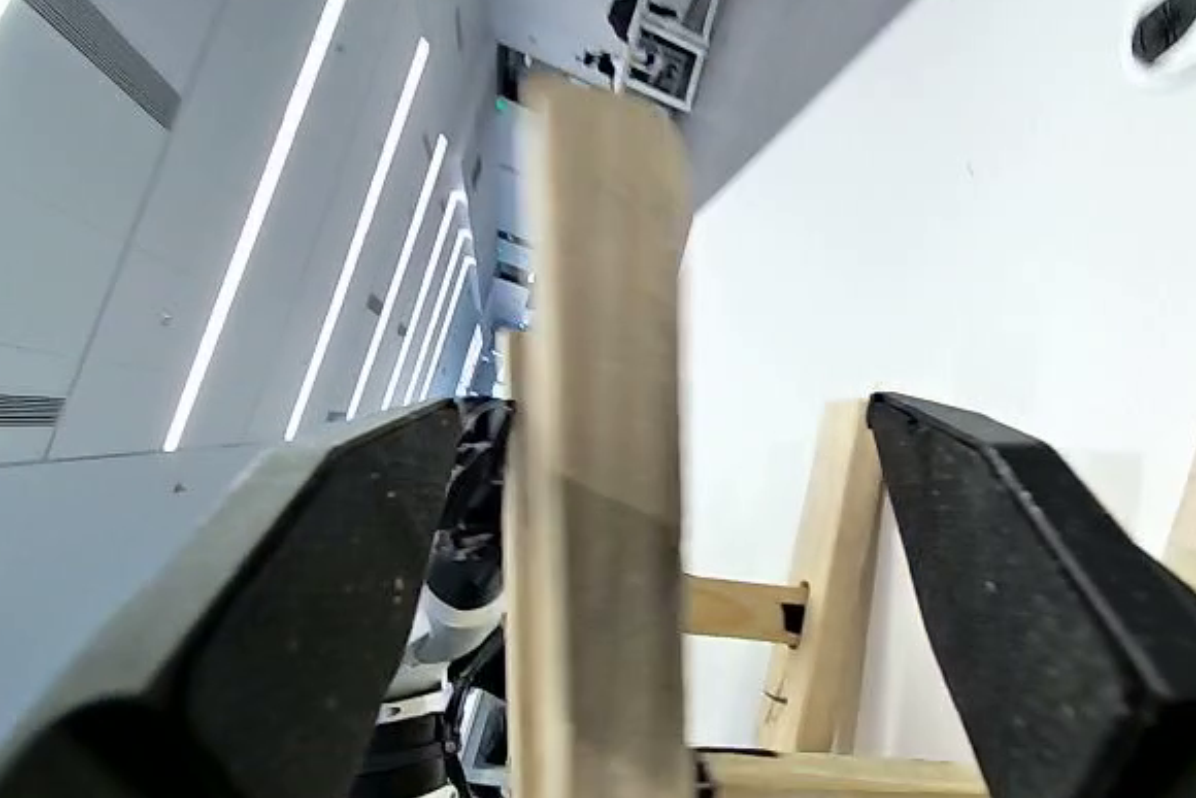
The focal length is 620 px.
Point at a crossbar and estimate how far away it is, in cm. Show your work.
Location: (743, 609)
Opposite edges: (743, 638), (747, 583)
Apparent size = √((747 − 743)² + (638 − 583)²) = 55 px
Physical size ≈ 2.6 cm
Distance from the camera = focal length × physical size / apparent size = 620 × 2.6 / 55 = 29.3 cm
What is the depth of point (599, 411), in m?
0.08
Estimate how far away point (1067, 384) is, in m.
0.23
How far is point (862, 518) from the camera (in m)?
0.31
